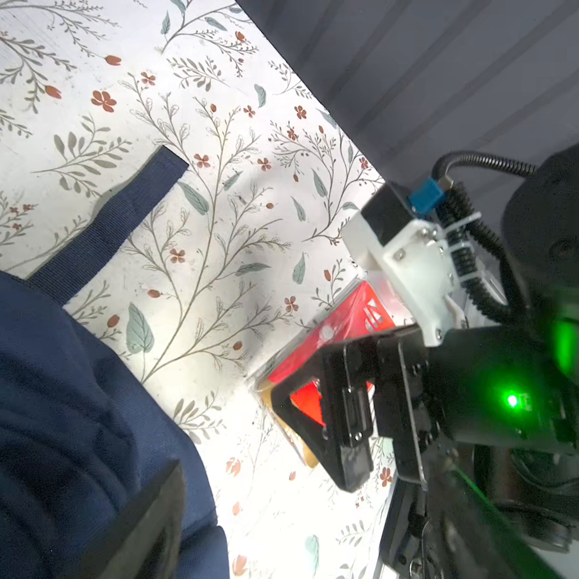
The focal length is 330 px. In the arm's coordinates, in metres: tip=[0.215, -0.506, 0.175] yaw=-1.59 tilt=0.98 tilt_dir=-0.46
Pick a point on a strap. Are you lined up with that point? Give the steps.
Strap: pixel (77, 262)
Spot straight below the gripper: (175, 451)
Gap right in the image ≈ -0.077 m
Gap up in the image ≈ 0.107 m
Image right, in the arm's axes = (cos(yaw), sin(yaw)) = (cos(-1.59), sin(-1.59)) = (-0.019, -1.000)
Image up, in the arm's axes = (-sin(yaw), cos(yaw)) = (1.000, -0.019)
Move = gap right × image right + gap up × image up = -0.077 × (-0.019, -1.000) + 0.107 × (1.000, -0.019) = (0.108, 0.075) m
Goal = tip + move = (0.215, -0.506) + (0.108, 0.075) = (0.323, -0.431) m
Distance to move = √(0.108² + 0.075²) = 0.131 m
Lined up (within 0.02 m)? 0.131 ≥ 0.02, so no
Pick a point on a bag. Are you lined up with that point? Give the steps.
Bag: pixel (6, 435)
Spot straight below the gripper: (175, 451)
Gap right in the image ≈ -0.076 m
Gap up in the image ≈ 0.011 m
Image right, in the arm's axes = (cos(yaw), sin(yaw)) = (cos(-1.59), sin(-1.59)) = (-0.019, -1.000)
Image up, in the arm's axes = (-sin(yaw), cos(yaw)) = (1.000, -0.019)
Move = gap right × image right + gap up × image up = -0.076 × (-0.019, -1.000) + 0.011 × (1.000, -0.019) = (0.012, 0.076) m
Goal = tip + move = (0.215, -0.506) + (0.012, 0.076) = (0.227, -0.430) m
Distance to move = √(0.012² + 0.076²) = 0.077 m
Lined up (within 0.02 m)? 0.077 ≥ 0.02, so no
